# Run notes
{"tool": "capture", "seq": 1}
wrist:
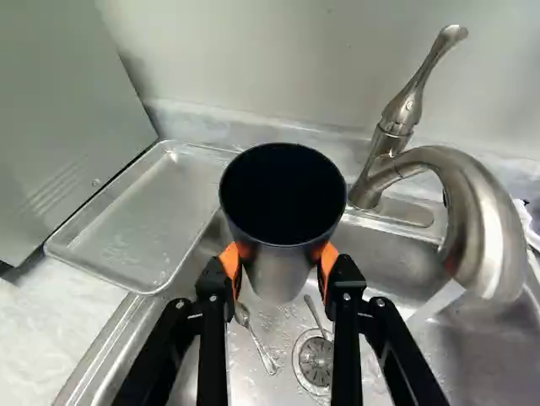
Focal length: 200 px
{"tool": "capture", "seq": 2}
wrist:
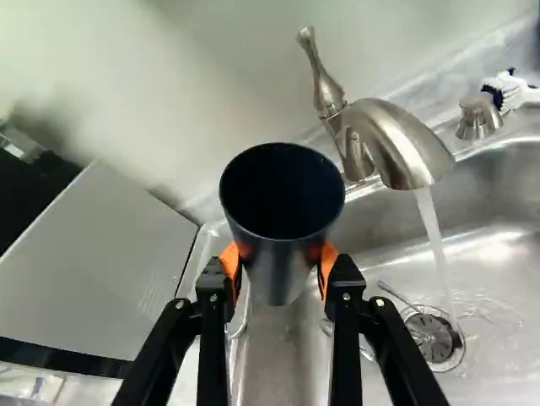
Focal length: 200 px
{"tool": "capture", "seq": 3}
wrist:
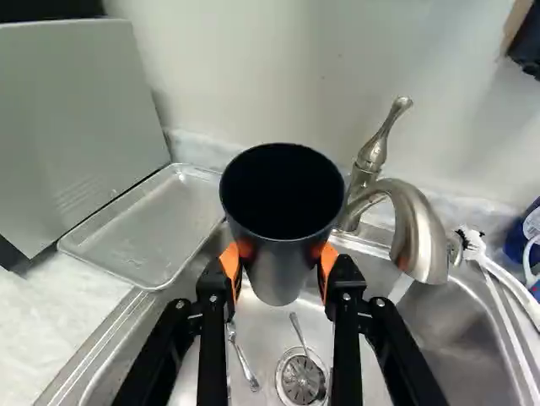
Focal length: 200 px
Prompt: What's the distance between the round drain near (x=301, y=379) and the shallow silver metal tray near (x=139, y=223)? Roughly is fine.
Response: 48cm

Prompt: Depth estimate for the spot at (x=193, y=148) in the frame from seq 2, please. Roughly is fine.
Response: 50cm

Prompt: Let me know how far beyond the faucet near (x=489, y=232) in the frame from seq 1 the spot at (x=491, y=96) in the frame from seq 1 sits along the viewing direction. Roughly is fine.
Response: 17cm

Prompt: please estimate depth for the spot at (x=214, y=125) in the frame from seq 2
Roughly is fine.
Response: 45cm

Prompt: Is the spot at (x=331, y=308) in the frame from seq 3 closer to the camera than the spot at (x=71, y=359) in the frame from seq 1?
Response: yes

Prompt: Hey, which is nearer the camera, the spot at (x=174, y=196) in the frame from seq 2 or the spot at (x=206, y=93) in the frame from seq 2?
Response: the spot at (x=206, y=93) in the frame from seq 2

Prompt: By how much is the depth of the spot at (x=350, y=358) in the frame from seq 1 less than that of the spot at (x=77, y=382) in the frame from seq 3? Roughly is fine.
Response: 14cm

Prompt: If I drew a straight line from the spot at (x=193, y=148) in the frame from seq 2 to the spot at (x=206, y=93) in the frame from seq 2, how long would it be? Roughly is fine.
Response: 14cm

